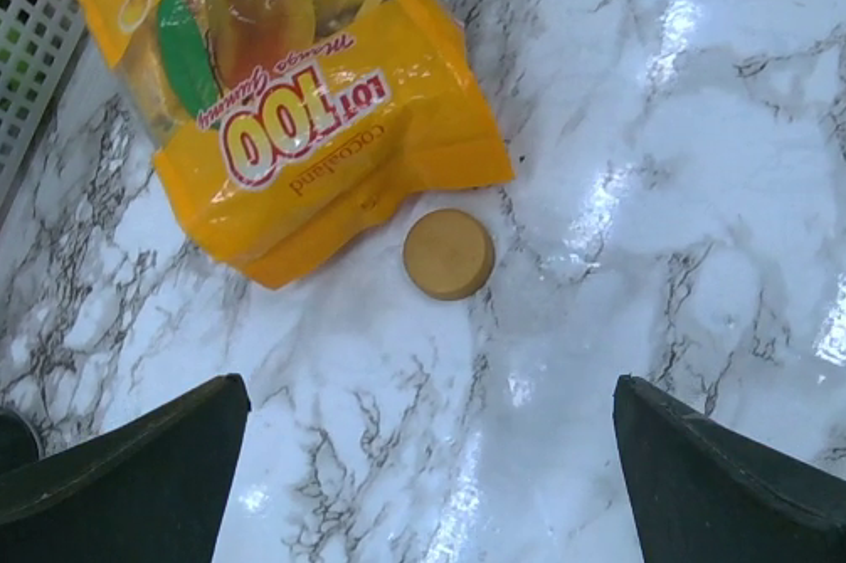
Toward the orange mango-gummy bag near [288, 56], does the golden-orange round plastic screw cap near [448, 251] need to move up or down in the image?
Up.
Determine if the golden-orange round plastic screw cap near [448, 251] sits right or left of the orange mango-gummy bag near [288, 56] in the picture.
Right.
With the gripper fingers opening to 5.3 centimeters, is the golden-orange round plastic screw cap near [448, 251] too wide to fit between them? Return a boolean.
False
